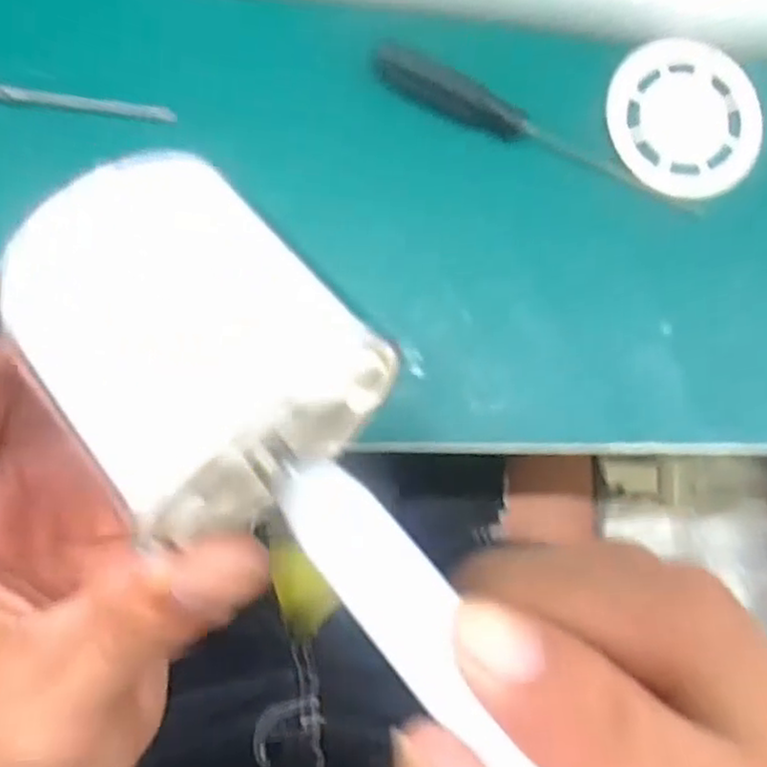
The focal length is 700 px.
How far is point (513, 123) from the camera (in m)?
0.252
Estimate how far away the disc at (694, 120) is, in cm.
26.4
